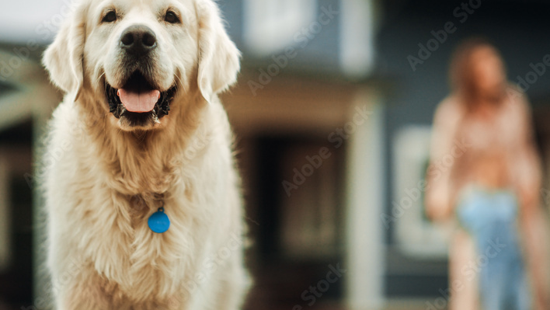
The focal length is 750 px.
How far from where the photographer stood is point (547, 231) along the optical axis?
1354 centimetres

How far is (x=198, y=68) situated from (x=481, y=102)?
2637 mm

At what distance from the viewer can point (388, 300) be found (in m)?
12.9

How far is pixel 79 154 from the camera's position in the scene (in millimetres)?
2809

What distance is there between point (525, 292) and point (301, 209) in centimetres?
1059

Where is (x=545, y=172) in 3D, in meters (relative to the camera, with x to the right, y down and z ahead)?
(4.91, 0.31, 13.94)

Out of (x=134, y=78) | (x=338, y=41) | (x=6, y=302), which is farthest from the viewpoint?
(x=338, y=41)

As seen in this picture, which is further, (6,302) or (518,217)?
(6,302)

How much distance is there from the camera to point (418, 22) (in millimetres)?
13558

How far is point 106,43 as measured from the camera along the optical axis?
259 centimetres

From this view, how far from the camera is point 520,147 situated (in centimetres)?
482

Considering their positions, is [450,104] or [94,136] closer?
[94,136]

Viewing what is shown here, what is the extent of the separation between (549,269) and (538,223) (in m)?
9.20

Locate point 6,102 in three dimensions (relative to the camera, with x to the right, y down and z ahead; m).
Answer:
(-3.98, -0.78, 11.00)

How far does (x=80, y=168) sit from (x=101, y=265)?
1.32 feet

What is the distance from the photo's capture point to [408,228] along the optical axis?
13.2 meters

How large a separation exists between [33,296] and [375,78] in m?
6.29

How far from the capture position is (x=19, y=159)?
43.4 feet

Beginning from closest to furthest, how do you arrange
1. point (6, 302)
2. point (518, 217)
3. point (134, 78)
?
point (134, 78) < point (518, 217) < point (6, 302)

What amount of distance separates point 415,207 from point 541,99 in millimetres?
2986

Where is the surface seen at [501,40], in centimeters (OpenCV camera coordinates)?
(425, -215, 1433)

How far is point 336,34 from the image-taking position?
13.2 metres

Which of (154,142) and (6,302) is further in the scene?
(6,302)
